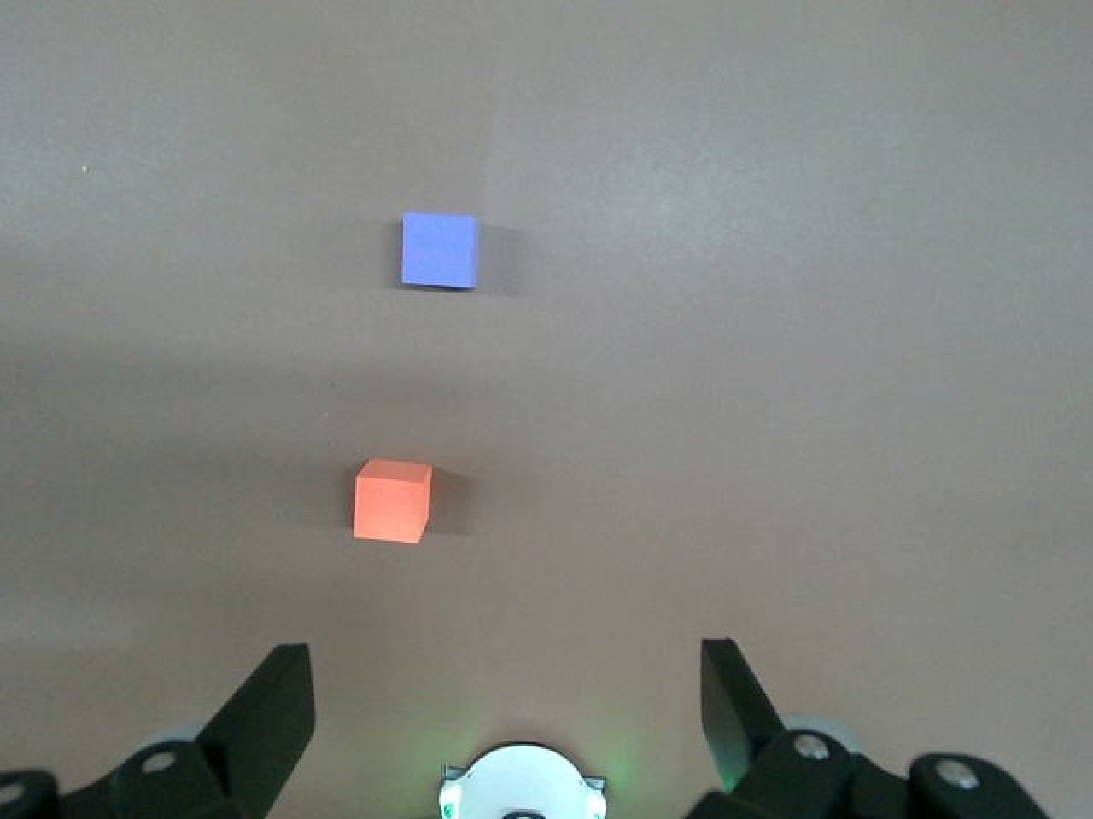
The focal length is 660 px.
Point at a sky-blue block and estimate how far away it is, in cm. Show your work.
Location: (438, 239)
Endpoints: (403, 248), (477, 252)
Span in pixels = sqrt((477 - 403)^2 + (252 - 248)^2) = 74 px
Real span ≈ 6.3 cm
Depth = focal length * real span / span in pixels = 660 * 6.3 / 74 = 56.2 cm
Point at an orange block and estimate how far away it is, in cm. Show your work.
Location: (393, 487)
Endpoints: (388, 539), (395, 461)
Span in pixels = sqrt((395 - 388)^2 + (539 - 461)^2) = 78 px
Real span ≈ 7.6 cm
Depth = focal length * real span / span in pixels = 660 * 7.6 / 78 = 64.3 cm
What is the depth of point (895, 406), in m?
0.657
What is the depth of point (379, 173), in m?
0.608
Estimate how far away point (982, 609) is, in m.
0.706
